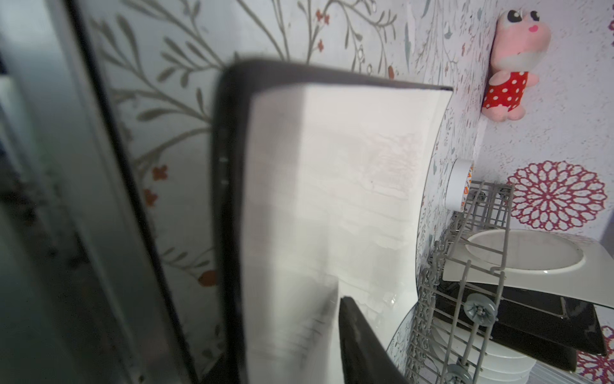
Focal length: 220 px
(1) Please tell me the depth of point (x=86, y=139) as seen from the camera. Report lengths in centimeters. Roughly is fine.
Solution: approx. 5 centimeters
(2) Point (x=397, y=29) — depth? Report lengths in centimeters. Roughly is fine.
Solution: approx. 14 centimeters
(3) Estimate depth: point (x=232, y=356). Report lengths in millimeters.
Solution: approx. 62 millimeters
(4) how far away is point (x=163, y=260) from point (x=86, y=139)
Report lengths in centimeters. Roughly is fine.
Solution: approx. 4 centimeters
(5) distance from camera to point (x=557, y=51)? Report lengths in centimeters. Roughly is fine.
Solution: approx. 47 centimeters
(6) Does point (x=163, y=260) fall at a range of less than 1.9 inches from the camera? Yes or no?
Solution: no
